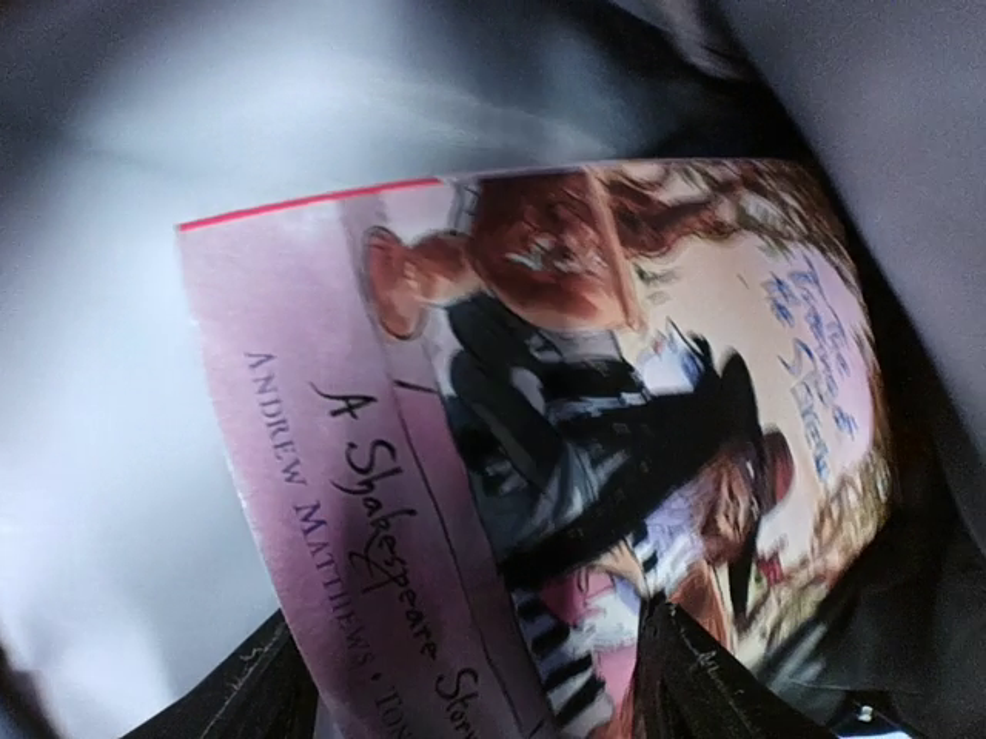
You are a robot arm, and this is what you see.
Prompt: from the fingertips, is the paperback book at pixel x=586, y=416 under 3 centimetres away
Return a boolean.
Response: false

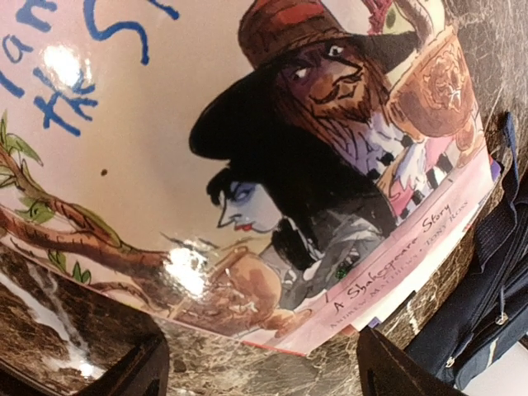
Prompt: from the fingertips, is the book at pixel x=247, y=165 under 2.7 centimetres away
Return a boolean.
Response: false

